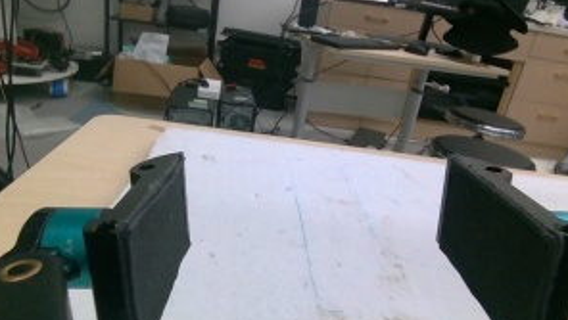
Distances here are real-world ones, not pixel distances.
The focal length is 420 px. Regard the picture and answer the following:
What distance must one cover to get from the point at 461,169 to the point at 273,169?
30.4cm

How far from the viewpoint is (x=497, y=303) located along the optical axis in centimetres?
8.3

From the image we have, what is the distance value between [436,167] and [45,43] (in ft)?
9.560

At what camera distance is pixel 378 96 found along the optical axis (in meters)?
2.086

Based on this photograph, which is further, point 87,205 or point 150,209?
point 87,205

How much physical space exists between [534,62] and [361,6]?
1.231 metres

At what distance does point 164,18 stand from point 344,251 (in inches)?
119.24

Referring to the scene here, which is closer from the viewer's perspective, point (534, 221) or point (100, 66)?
point (534, 221)

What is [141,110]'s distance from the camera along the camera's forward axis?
2511 millimetres

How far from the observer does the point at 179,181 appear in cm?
9.5

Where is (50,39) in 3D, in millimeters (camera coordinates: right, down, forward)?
(-1529, -794, 2687)

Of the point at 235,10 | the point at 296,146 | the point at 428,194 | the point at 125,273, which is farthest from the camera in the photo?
the point at 235,10

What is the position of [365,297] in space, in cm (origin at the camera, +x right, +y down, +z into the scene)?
(4.7, 8.0, 24.3)

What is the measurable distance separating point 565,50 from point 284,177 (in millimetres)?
3098

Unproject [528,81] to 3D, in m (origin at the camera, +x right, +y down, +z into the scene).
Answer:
(1.633, -0.526, 2.805)

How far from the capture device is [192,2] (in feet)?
10.165

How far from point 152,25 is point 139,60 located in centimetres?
61.0

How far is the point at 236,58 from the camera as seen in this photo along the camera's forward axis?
287.7cm

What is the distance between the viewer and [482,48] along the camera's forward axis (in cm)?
168.3

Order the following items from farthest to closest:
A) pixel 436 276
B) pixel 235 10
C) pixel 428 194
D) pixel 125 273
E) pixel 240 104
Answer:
1. pixel 235 10
2. pixel 240 104
3. pixel 428 194
4. pixel 436 276
5. pixel 125 273

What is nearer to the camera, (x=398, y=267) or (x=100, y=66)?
(x=398, y=267)

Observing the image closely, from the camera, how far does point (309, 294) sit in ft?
0.778

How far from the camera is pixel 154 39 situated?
8.391ft
